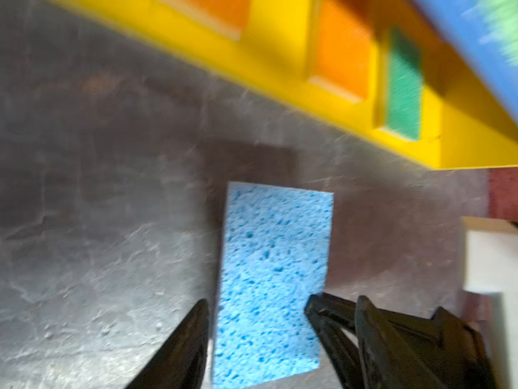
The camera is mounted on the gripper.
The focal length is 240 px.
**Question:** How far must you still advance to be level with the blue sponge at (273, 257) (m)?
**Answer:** That'd be 0.056 m.

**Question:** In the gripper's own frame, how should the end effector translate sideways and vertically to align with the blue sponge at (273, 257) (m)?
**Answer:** Go 0.005 m left and 0.028 m down.

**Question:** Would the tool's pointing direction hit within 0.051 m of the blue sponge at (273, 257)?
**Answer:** yes

